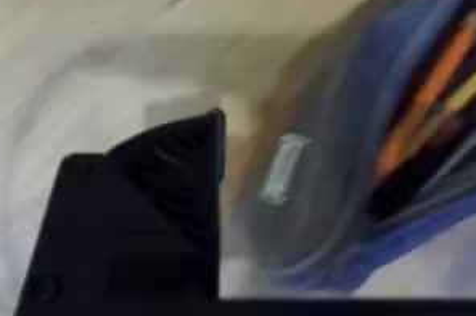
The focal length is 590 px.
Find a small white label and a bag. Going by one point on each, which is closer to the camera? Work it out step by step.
Small white label: pixel (293, 141), depth ≈ 32.2 cm
Bag: pixel (336, 218), depth ≈ 26.3 cm
Comparison: 26.3 < 32.2
Closer: bag
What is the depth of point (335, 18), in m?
0.36
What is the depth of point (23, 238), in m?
0.35
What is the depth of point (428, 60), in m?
0.32
